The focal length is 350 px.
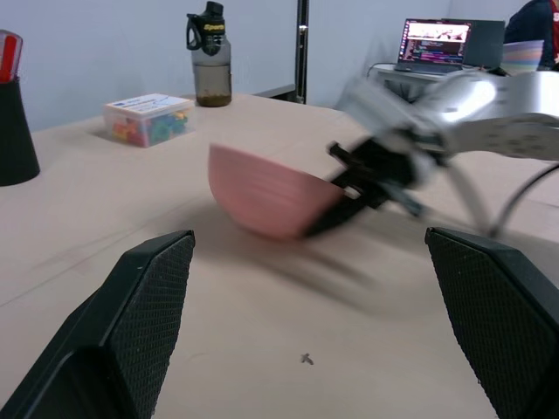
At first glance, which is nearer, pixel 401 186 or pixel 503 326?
pixel 503 326

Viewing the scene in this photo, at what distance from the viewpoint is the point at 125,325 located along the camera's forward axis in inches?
2.39

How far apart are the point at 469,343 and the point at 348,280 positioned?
20.5cm

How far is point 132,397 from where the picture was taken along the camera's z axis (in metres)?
0.06

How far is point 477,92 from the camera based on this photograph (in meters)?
0.28

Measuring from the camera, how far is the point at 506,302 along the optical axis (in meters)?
0.07

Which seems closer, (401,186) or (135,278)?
(135,278)

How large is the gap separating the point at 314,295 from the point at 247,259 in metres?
0.07

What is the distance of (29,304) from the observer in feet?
0.87

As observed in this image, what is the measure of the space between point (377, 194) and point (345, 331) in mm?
112

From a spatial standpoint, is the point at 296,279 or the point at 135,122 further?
the point at 135,122

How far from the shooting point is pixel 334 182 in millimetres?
297

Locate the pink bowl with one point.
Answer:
(267,195)

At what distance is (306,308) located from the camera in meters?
0.26

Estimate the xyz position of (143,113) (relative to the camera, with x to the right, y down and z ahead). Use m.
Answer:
(-0.221, -0.154, 0.547)

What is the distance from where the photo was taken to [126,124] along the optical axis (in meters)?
0.58

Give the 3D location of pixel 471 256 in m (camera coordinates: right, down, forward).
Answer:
(0.044, 0.011, 0.080)

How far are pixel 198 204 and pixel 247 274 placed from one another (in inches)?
5.39
